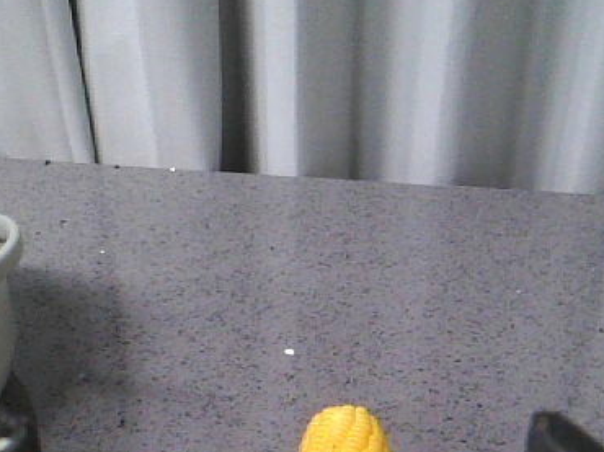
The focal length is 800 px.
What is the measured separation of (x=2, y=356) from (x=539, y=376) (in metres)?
0.293

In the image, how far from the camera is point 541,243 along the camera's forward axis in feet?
1.954

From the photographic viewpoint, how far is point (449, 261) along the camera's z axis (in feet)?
1.873

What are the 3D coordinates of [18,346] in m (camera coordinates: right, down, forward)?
(-0.171, 0.073, 0.479)

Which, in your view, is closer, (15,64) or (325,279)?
(325,279)

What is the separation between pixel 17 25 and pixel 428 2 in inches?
13.38

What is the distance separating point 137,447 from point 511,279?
28.2cm

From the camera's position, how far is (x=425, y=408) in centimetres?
43.2

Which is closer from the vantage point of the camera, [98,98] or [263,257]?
[263,257]

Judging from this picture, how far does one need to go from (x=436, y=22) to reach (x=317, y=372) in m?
0.320

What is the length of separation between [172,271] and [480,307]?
212 mm

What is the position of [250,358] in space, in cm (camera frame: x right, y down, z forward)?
(-3.1, 7.9, 47.1)

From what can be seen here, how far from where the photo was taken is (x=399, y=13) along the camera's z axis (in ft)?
2.160

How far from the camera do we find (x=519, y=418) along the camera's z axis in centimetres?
42.6

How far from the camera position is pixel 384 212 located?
0.641m

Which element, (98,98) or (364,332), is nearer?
(364,332)

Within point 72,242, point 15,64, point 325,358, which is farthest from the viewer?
point 15,64

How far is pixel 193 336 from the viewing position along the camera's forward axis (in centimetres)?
48.9

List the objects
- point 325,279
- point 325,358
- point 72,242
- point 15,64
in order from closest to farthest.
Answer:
point 325,358, point 325,279, point 72,242, point 15,64

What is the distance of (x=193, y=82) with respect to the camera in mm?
689

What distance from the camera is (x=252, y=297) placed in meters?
0.529

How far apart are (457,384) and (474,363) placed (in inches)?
0.91

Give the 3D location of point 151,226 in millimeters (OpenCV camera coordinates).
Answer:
(-117, 0, 617)
